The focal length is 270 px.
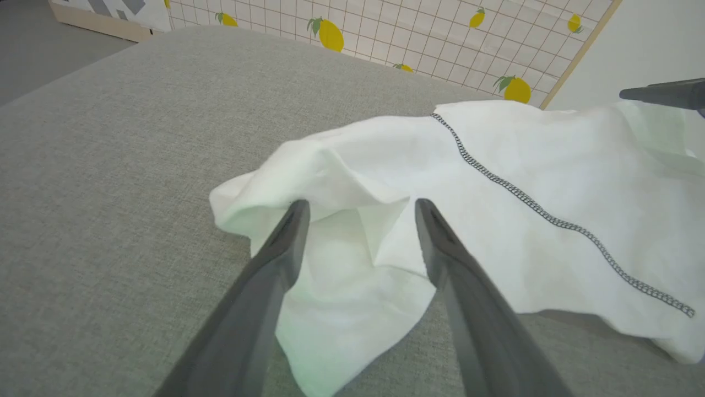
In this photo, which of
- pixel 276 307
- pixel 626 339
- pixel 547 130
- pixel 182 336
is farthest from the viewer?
pixel 547 130

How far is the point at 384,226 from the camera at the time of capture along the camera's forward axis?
13.9 centimetres

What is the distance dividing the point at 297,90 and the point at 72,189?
18.2 centimetres

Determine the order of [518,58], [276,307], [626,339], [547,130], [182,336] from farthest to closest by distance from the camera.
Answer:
1. [518,58]
2. [547,130]
3. [626,339]
4. [182,336]
5. [276,307]

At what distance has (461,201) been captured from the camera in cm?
18.9

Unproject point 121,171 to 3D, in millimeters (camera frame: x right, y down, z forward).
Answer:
(-145, -10, 165)

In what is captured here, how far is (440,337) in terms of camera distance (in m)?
0.13

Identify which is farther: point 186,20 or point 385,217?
point 186,20

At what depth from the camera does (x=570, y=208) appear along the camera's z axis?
194 millimetres

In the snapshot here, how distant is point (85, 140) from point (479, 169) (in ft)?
0.94

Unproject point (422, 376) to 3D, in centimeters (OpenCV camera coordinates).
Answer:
(3.2, 8.4, 11.8)

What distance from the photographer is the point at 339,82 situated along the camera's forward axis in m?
0.28

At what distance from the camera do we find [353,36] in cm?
80.3

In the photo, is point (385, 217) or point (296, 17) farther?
point (296, 17)

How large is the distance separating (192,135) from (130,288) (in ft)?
0.37

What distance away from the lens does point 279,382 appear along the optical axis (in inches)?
4.29

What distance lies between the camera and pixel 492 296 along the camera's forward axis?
0.211ft

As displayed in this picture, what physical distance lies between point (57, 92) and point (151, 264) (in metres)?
0.21

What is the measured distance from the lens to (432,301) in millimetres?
139

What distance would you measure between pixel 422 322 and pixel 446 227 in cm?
7.0

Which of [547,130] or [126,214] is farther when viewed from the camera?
[547,130]

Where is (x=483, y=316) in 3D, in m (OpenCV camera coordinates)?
(0.030, 0.029, 0.060)

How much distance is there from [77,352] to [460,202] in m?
0.22
